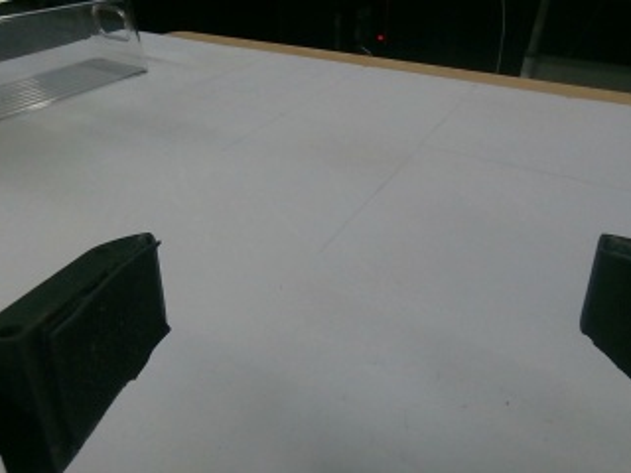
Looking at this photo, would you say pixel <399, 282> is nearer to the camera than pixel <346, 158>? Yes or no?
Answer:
yes
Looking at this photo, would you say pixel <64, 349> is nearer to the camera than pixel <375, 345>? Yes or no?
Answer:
yes
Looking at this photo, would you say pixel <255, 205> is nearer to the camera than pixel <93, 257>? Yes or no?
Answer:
no
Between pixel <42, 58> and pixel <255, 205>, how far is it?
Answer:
It's about 268 mm.
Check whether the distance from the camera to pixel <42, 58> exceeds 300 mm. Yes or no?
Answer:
yes
